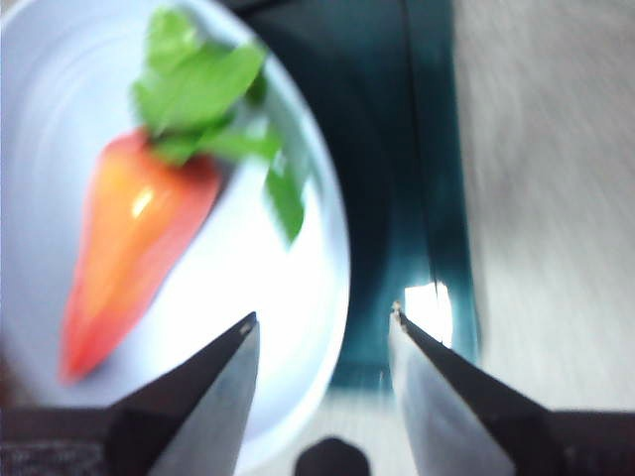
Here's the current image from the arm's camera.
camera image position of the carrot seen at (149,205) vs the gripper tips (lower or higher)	higher
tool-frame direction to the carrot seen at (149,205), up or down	up
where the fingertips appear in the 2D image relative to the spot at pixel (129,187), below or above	below
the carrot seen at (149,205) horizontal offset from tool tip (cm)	6.0 left
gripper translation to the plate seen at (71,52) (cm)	10.4 left, 7.6 up and 9.4 forward
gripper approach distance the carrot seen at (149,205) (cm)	4.0
